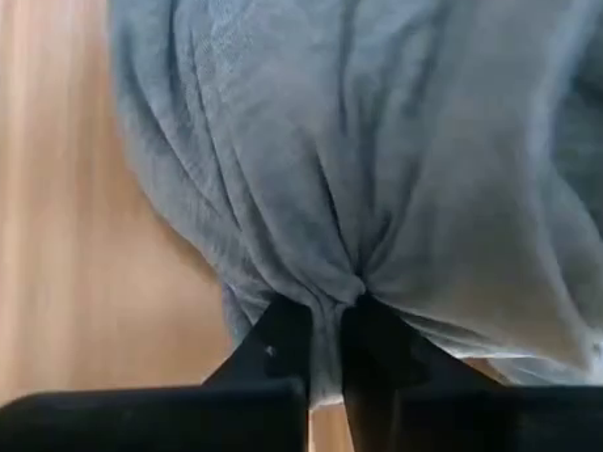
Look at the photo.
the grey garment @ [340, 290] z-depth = 9.7 cm
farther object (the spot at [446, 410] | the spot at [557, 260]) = The spot at [557, 260]
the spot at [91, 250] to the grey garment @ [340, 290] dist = 5.5 cm
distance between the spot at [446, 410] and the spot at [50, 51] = 10.9 cm
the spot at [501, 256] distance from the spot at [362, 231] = 3.3 cm
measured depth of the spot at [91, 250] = 8.9 cm
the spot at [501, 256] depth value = 10.2 cm
